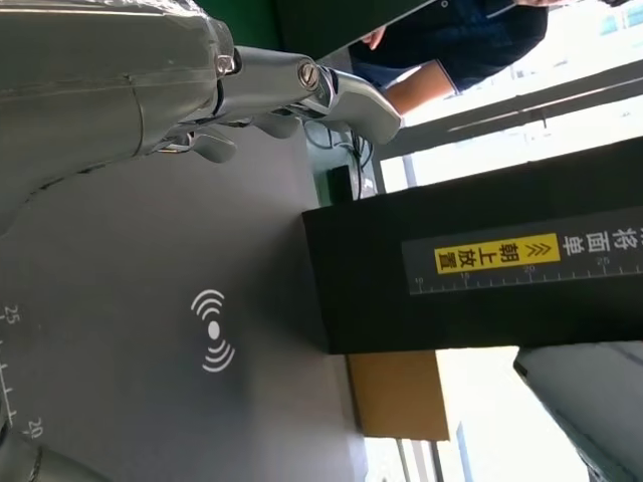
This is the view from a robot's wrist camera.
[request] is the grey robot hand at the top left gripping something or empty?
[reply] it looks empty, with nothing visible in its fingers.
[request] I want to know how far the spot at x=427, y=403 is from the camera.
[reply] 0.523 meters.
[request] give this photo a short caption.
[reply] a robot hand hovering by a grey panel with a wireless-style symbol.
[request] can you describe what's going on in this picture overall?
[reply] a grey mechanical hand reaches over a dark grey surface printed with a white signal-wave symbol. next to it there's a black block-like part with a ruler scale and chinese lettering, plus something brown and boxy. a person in dark clothing is partly visible in the background near bright windows.
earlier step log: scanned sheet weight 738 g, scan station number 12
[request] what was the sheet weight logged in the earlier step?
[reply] 738 g
[request] Give me the range from the camera to the brown box located at x=396, y=395.
[reply] 0.527 meters.
[request] Range to the spot at x=310, y=46?
[reply] 0.533 meters.
[request] The spot at x=422, y=396 or the spot at x=82, y=454: which one is farther away from the camera?
[reply] The spot at x=422, y=396.
